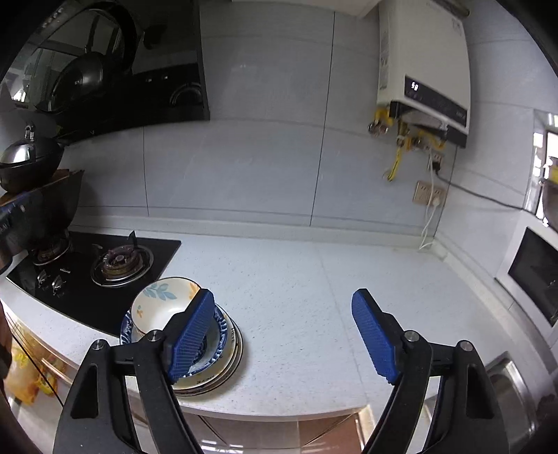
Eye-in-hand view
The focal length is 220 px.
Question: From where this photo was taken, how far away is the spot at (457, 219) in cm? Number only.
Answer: 65.0

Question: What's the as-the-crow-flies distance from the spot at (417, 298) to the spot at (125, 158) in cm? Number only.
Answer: 105.1

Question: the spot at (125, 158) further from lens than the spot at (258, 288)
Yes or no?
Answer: Yes

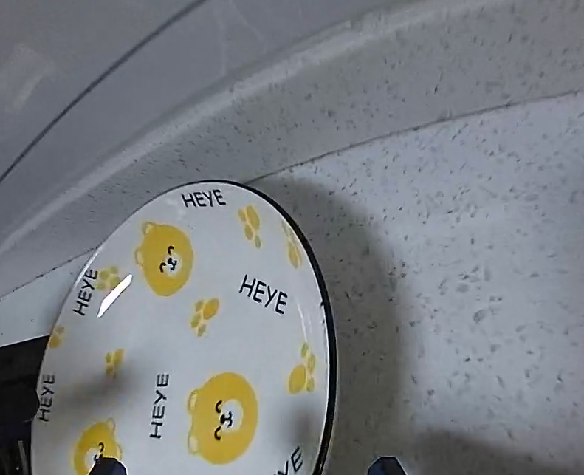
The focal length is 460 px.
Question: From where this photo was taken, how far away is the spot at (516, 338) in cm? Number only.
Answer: 13.8

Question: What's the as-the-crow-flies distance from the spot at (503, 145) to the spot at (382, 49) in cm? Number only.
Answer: 6.2

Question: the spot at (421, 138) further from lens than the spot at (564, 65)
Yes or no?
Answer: Yes

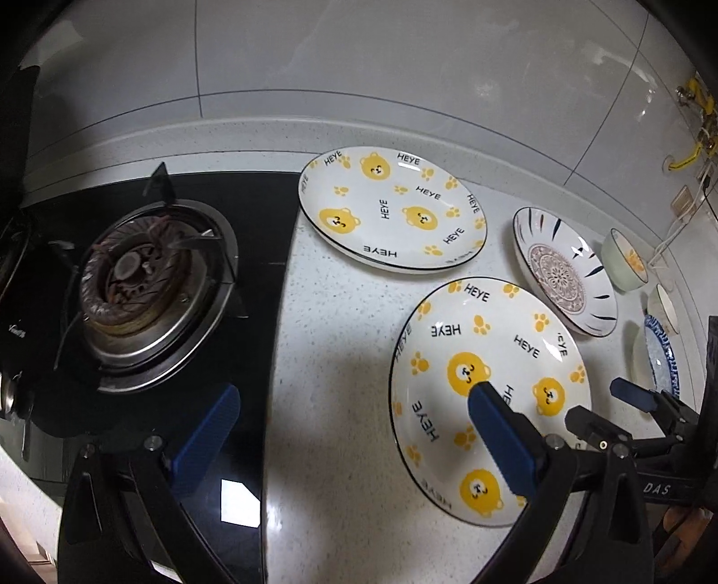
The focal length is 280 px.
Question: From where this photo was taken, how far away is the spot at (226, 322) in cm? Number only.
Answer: 19.4

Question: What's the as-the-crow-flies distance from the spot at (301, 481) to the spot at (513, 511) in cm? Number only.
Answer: 15.3

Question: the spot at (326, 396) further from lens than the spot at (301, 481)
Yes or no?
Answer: Yes

